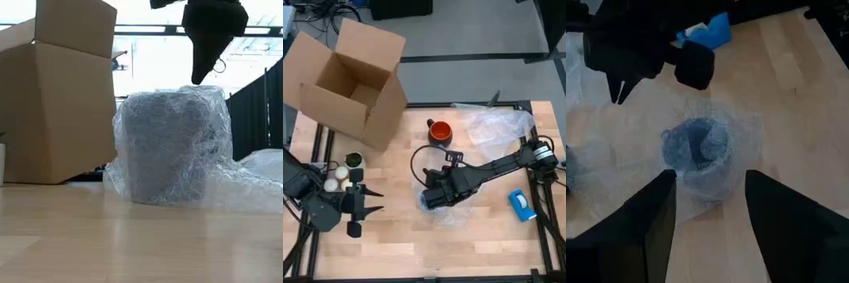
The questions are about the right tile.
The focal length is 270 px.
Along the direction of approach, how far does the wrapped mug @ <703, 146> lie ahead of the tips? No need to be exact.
0.24 meters.
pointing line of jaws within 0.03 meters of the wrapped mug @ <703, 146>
No.
